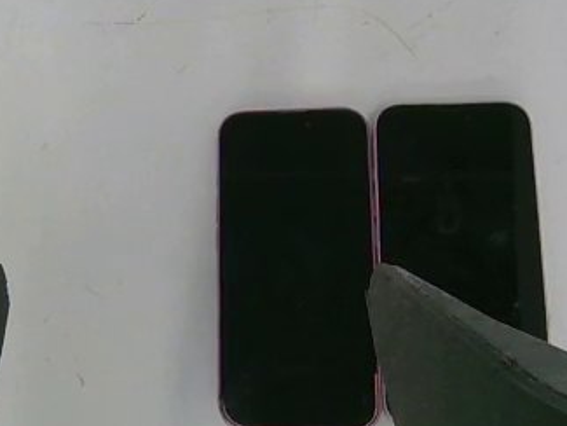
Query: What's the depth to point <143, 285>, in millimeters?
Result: About 318 mm.
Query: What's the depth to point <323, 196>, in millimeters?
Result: About 318 mm.
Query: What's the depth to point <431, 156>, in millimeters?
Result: About 323 mm.
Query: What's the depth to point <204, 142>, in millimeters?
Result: About 334 mm.
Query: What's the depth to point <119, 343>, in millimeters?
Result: About 312 mm.
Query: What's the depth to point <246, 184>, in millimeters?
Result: About 320 mm.
